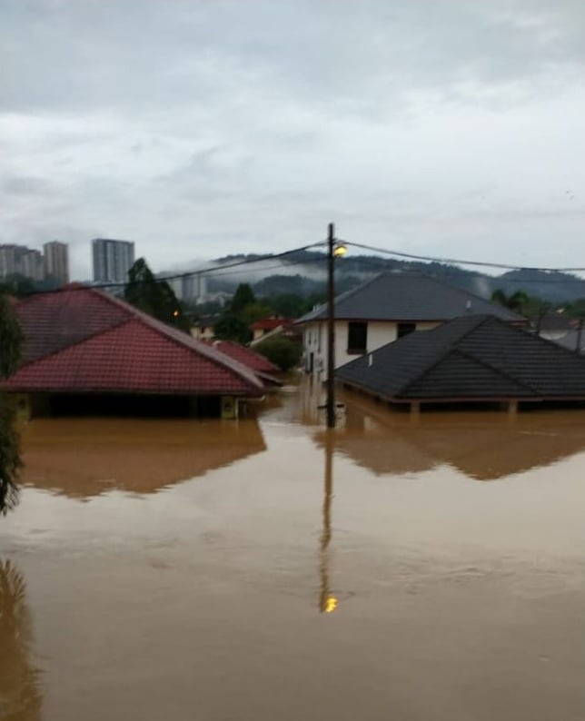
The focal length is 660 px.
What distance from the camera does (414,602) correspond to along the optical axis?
5996 mm

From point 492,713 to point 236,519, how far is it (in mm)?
4538

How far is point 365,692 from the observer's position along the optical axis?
180 inches

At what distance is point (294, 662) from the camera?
4949 millimetres

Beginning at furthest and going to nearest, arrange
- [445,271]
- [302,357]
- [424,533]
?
[302,357] > [445,271] > [424,533]

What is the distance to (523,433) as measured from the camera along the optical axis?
50.1 feet

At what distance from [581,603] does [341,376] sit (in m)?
18.6

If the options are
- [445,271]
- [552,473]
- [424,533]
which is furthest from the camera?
[445,271]

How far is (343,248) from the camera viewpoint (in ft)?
48.2

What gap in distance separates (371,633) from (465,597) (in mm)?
1162

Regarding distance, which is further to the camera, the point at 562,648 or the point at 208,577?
the point at 208,577

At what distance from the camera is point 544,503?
365 inches

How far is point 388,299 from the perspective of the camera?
30.5 m

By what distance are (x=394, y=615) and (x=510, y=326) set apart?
16681 mm

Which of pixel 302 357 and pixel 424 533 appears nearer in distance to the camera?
pixel 424 533

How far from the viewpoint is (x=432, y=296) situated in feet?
102

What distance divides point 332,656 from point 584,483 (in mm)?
6973

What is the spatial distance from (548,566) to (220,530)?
12.1ft

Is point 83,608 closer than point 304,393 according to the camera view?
Yes

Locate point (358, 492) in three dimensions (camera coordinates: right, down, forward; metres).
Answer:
(0.98, 1.97, 9.83)

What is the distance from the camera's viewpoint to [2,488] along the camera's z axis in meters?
5.89

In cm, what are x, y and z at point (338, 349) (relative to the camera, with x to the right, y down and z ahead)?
(201, -50, 2894)

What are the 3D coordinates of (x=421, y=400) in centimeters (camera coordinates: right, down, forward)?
(345, 108, 1758)
